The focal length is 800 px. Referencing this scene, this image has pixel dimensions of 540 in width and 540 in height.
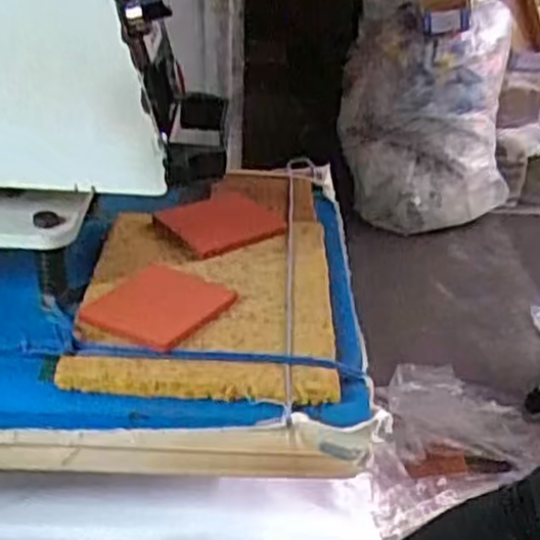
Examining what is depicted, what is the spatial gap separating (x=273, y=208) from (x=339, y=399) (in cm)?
26.2

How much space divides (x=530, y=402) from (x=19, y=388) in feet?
6.569

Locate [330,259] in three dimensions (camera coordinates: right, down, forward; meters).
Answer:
(0.053, -0.008, 0.702)

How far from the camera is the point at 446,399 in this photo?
7.492 feet

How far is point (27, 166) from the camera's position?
544 millimetres

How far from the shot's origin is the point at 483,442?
6.977 feet

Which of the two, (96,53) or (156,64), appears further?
(156,64)

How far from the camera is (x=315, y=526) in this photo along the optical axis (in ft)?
1.964

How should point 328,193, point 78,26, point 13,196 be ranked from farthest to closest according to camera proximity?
point 328,193 > point 13,196 > point 78,26

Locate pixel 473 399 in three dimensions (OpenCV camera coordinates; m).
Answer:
(0.601, 0.384, 2.310)

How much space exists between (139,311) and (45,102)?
14.7 cm

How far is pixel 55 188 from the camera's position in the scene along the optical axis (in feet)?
1.824

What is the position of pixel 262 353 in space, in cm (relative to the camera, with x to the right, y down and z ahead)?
(-0.5, 5.9, 55.0)

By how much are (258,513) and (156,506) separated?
7.9cm

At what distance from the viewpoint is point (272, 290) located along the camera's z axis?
0.624 meters

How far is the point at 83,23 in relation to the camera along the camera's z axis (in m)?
0.499

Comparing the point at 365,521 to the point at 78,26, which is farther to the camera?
the point at 365,521

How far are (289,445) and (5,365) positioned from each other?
19.6cm

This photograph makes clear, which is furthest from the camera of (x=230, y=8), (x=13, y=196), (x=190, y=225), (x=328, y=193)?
(x=230, y=8)

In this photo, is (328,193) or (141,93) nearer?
(141,93)

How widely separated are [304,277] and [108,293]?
0.156 metres

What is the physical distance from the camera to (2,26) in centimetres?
49.8

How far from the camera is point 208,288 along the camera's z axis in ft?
2.015
